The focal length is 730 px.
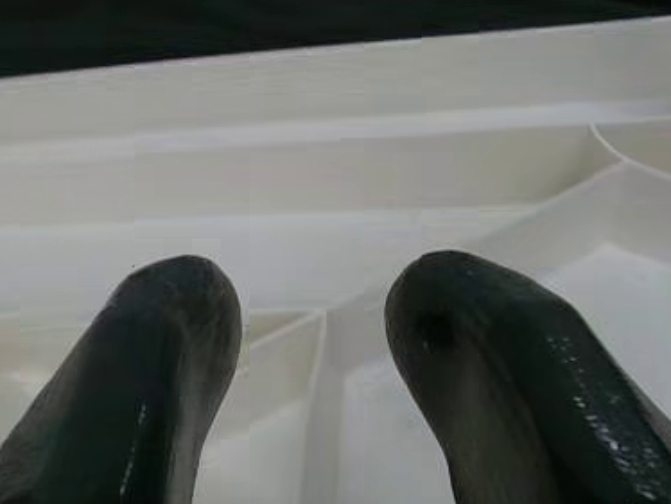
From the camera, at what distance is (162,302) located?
0.260 ft

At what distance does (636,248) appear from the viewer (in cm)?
19.7

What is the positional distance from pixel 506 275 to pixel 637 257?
129 millimetres

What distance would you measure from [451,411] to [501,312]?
0.048 ft

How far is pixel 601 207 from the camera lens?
0.20m

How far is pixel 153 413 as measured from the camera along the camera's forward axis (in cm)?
6.3

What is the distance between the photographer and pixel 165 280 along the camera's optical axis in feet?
0.28

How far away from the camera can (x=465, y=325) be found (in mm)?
80

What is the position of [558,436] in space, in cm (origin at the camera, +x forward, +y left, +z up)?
(6.4, -1.8, -1.5)

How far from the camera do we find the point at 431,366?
0.09 metres

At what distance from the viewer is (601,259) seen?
20.2 centimetres

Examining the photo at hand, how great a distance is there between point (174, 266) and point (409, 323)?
0.03m

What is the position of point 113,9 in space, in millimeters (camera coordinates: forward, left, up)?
(409, 127, 139)

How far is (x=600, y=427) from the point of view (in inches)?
2.52

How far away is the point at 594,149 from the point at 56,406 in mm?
183

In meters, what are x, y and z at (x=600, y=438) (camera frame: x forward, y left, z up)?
(0.063, -0.021, -0.015)
